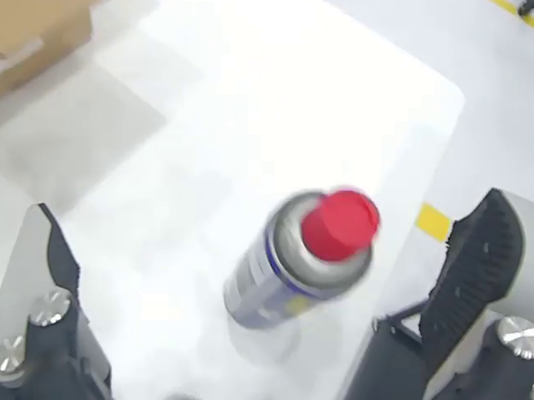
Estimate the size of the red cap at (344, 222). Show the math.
True size: about 4.0 cm
Opposite edges: (314, 253), (369, 198)
Size in the image = sqrt((369 - 314)^2 + (253 - 198)^2) = 78 px
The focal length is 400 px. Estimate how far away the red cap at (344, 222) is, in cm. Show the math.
Distance from the camera = focal length * true size / size in the image = 400 * 4.0 / 78 = 20.5 cm
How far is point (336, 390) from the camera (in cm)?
34.3
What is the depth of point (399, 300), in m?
1.088
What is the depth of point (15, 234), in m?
0.349
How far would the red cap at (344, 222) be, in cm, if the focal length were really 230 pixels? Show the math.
Distance from the camera = focal length * true size / size in the image = 230 * 4.0 / 78 = 11.8 cm
